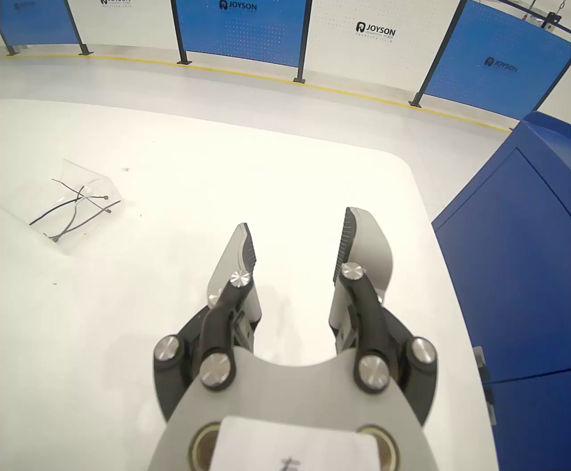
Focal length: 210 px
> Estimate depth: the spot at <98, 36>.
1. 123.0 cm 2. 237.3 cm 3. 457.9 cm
2
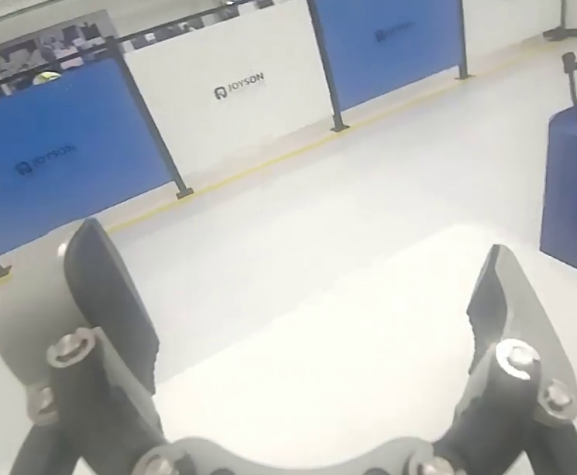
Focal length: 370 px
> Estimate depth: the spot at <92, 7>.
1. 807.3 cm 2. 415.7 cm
2
